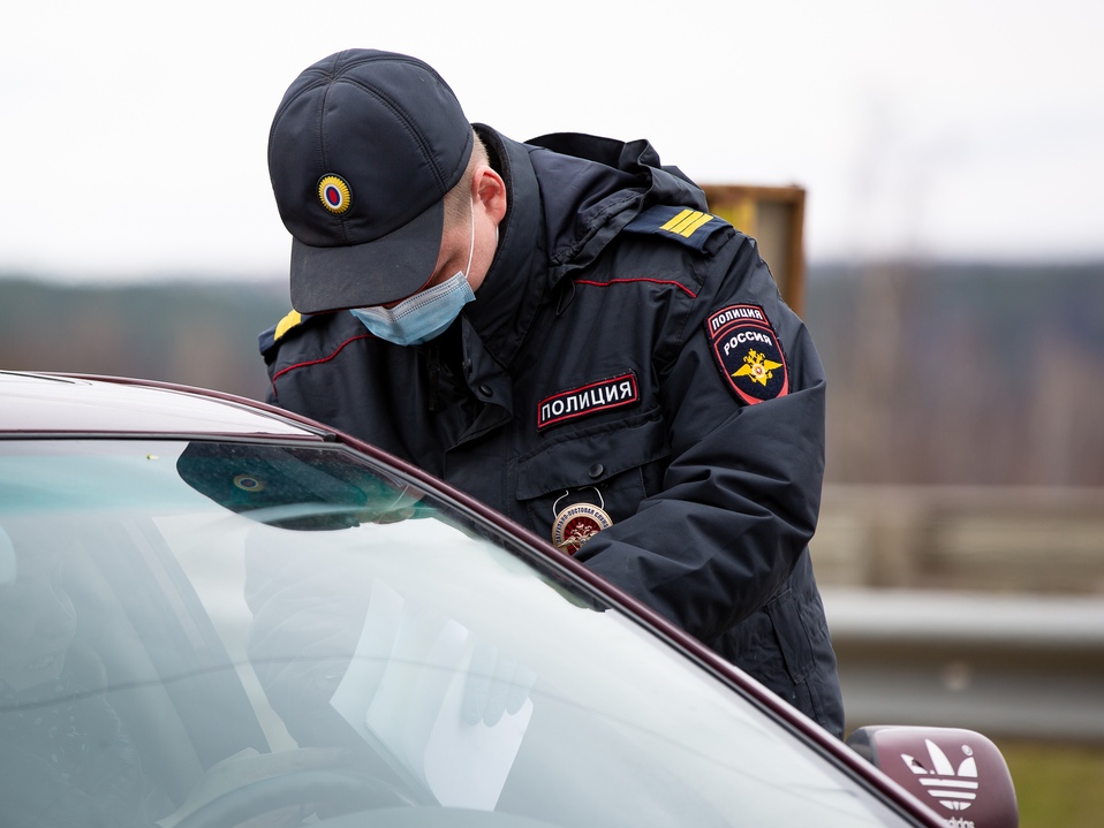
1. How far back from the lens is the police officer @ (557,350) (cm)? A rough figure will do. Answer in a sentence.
In this image, the depth of the police officer @ (557,350) is roughly 223 cm.
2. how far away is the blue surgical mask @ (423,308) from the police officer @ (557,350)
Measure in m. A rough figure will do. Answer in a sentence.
A string stretched from the police officer @ (557,350) to the blue surgical mask @ (423,308) would measure 0.15 m.
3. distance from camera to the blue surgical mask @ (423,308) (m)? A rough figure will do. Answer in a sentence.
The estimated depth of the blue surgical mask @ (423,308) from the camera is 2.22 m.
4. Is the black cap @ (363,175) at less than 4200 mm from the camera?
yes
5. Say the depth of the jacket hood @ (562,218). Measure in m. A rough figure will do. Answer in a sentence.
Seen from the camera, the jacket hood @ (562,218) lies at a depth of 2.25 m.
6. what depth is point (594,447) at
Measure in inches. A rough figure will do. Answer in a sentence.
From where the picture was taken, point (594,447) is about 86 in away.
